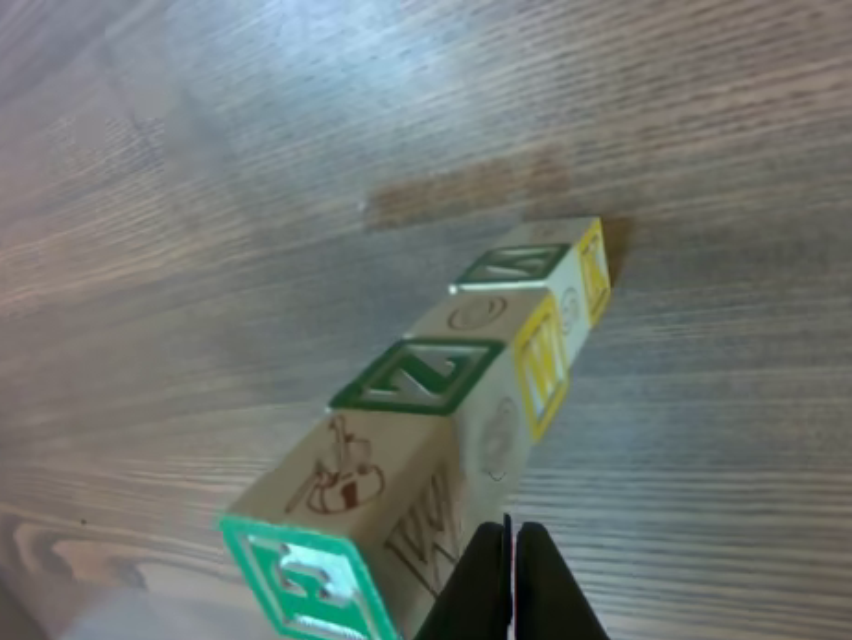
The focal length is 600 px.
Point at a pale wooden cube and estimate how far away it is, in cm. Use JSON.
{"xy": [548, 255], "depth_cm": 17.8}
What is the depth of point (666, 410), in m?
0.235
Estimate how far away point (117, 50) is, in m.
0.253
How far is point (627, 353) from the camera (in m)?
0.229
